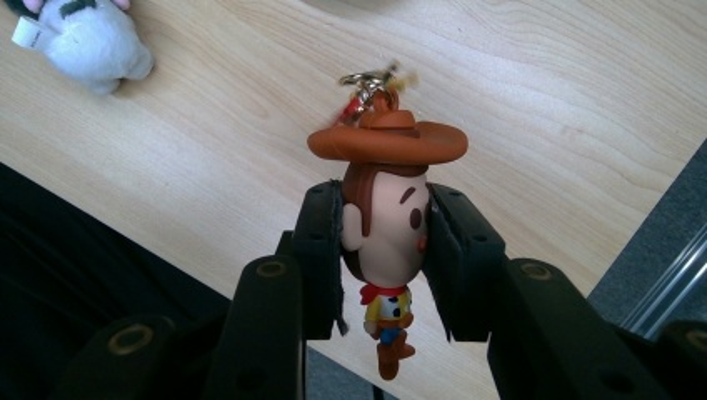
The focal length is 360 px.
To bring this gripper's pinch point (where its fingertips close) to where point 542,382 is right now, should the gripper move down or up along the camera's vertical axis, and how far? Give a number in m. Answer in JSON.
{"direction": "down", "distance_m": 0.021}

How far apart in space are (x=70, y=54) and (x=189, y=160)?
91mm

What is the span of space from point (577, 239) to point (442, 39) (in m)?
0.18

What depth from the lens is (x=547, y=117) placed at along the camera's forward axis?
0.26m

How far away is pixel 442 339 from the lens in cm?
28.3

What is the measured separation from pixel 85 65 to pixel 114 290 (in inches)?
6.91

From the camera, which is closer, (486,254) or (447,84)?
(486,254)

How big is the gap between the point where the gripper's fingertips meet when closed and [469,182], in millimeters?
172

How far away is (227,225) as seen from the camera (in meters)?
0.27

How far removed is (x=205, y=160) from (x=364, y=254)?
21.0 centimetres

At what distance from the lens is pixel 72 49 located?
0.686 feet

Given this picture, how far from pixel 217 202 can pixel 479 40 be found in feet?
0.73

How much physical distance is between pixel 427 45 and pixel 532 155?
0.358 ft

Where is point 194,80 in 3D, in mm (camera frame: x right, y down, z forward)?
(-114, -86, 260)

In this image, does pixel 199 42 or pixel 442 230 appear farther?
pixel 199 42

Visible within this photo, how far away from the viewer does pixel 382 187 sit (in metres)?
0.09

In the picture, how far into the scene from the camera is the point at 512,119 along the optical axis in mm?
259

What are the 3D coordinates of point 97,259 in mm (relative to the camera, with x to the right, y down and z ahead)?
(-203, 47, 286)

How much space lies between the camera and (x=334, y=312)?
0.08 meters

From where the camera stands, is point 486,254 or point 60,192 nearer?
point 486,254

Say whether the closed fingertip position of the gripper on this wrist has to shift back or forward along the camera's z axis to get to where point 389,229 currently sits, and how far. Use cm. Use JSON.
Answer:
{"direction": "back", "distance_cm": 2.2}

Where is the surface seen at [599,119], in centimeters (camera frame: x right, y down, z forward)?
(17.7, -5.8, 25.8)

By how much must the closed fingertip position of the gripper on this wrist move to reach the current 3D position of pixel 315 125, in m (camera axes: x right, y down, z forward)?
(-0.035, -0.060, 0.150)

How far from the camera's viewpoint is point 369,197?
0.09 meters

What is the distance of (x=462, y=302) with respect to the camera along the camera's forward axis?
0.255 ft
